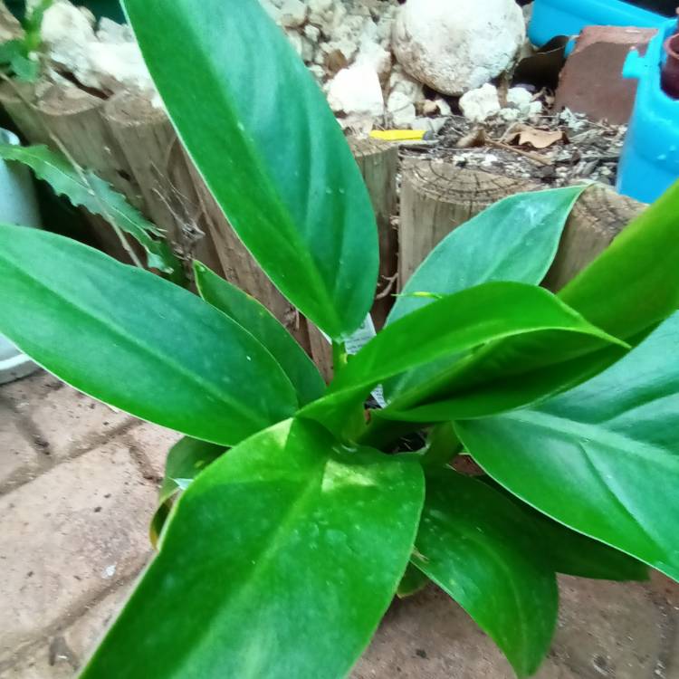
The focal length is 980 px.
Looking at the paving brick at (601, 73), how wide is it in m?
0.108 m
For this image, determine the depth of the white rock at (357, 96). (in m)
1.156 m
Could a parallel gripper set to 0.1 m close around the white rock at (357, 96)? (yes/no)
yes
